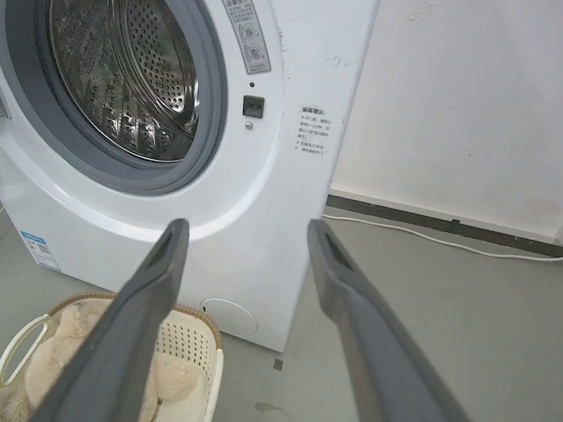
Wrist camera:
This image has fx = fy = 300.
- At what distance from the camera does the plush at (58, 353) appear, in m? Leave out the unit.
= 0.374
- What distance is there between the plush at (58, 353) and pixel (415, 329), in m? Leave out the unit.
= 0.678
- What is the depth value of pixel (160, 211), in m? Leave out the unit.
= 0.449
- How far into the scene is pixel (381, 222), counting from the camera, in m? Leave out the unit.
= 0.957
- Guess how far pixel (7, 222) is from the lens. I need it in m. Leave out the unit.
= 0.759
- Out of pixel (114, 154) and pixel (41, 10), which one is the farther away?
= pixel (114, 154)
